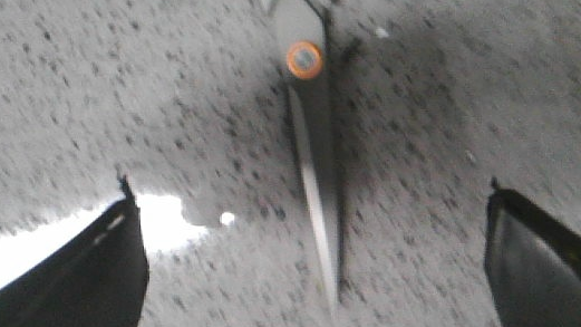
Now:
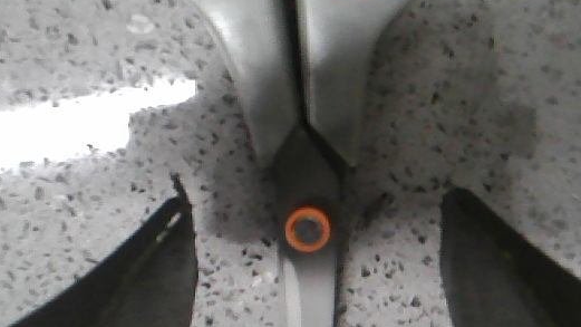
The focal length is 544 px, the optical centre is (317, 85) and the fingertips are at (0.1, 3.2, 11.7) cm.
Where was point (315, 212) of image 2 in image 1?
[308, 44]
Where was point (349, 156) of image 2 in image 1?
[326, 3]
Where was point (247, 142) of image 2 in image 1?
[251, 9]
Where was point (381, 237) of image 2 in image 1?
[359, 73]
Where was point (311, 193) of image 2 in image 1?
[303, 33]
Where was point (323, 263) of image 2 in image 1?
[319, 87]
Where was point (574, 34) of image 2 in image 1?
out of view
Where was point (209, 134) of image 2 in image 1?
[222, 7]
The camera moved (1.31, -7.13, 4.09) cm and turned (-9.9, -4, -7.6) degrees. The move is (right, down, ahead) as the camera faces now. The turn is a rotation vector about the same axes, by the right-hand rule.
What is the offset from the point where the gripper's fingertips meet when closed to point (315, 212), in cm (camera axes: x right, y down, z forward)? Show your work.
Same point in image 1: (308, 44)
Lens distortion: small
Corrected for the turn = (308, 44) rotated by (9.9, 4, 7.6) degrees = (358, -51)
Shift in y = -51 - 212 = -263 px
Pixels from centre = -51 - 85 = -136 px
Depth = (focal length · move down - pixels from centre · move ahead) / shift = (544 · (-7.13) - (-136) · 4.09) / (-263) = (-3878.72 - (-556.24)) / (-263) = -3322.48 / (-263) = 12.6 cm
Right of the camera = (x - centre x) · depth / focal length = (315 - 317) · 12.6 / 544 = 0.0 cm
Down from the camera = (y - centre y) · depth / focal length = (212 - 85) · 12.6 / 544 = 2.9 cm
From the fingertips = (right, down, depth) - fingertips = (0.0, 2.9, 12.6) - (0.1, 3.2, 11.7) = (-0.1, -0.3, 0.9) cm
Between the fingers? maybe
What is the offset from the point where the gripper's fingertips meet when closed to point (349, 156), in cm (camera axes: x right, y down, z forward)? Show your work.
Same point in image 1: (326, 3)
Lens distortion: small
Corrected for the turn = (326, 3) rotated by (9.9, 4, 7.6) degrees = (383, -92)
Shift in y = -92 - 156 = -248 px
Pixels from centre = -92 - 85 = -177 px
Depth = (focal length · move down - pixels from centre · move ahead) / shift = (544 · (-7.13) - (-177) · 4.09) / (-248) = (-3878.72 - (-723.93)) / (-248) = -3154.79 / (-248) = 12.7 cm
Right of the camera = (x - centre x) · depth / focal length = (349 - 317) · 12.7 / 544 = 0.7 cm
Down from the camera = (y - centre y) · depth / focal length = (156 - 85) · 12.7 / 544 = 1.7 cm
From the fingertips = (right, down, depth) - fingertips = (0.7, 1.7, 12.7) - (0.1, 3.2, 11.7) = (0.6, -1.5, 1.0) cm
Between the fingers? maybe
